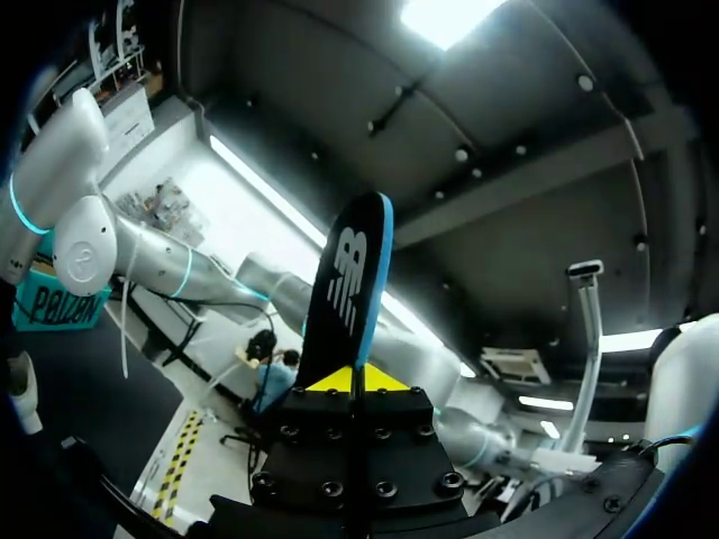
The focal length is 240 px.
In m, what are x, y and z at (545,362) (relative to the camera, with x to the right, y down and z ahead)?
(2.612, 1.221, 2.460)

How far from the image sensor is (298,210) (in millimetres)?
2779

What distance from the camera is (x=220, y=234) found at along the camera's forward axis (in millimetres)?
2759

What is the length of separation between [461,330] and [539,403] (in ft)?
7.90

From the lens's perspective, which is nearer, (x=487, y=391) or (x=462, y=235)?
(x=462, y=235)

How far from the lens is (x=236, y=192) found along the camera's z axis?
2969 mm

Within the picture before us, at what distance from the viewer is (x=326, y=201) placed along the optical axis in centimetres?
312.1

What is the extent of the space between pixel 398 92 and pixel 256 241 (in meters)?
2.50

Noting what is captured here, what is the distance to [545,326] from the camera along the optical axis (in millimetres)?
2786

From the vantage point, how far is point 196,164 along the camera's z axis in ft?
9.01

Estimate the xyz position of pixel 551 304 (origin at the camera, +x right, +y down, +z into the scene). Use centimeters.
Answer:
(260.6, 39.3, 248.6)

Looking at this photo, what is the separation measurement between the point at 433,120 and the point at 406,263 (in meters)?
2.10

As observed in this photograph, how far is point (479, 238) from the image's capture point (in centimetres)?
263.4

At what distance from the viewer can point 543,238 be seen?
6.549ft

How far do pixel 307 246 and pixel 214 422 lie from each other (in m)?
2.56

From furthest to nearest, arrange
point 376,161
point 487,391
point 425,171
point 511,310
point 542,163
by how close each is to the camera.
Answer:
point 487,391 → point 511,310 → point 376,161 → point 425,171 → point 542,163

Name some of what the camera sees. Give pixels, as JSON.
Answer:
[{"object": "insole", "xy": [351, 285]}]

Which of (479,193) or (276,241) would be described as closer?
(479,193)
